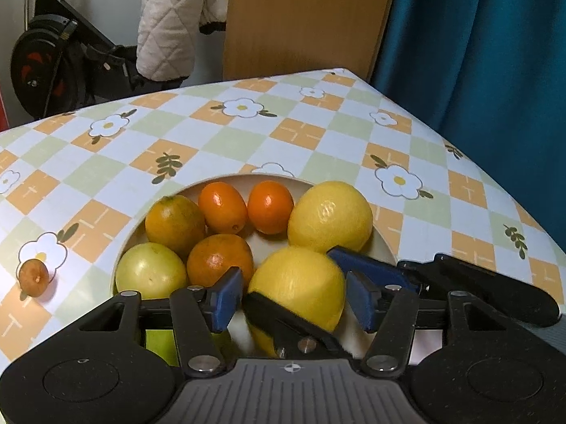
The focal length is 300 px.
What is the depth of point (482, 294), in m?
0.130
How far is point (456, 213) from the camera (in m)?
0.297
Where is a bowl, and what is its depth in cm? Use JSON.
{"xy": [348, 331], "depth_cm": 18.0}
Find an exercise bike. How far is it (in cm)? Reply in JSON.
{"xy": [65, 64], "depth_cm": 79.3}
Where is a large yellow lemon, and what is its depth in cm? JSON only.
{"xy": [332, 214], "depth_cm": 19.6}
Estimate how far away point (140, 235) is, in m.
0.196
